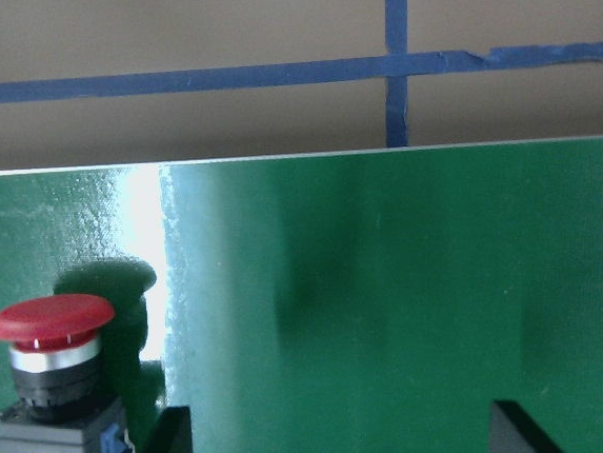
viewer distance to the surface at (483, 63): 8.7 in
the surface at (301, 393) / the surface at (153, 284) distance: 2.7 in
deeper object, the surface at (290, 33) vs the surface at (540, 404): the surface at (290, 33)
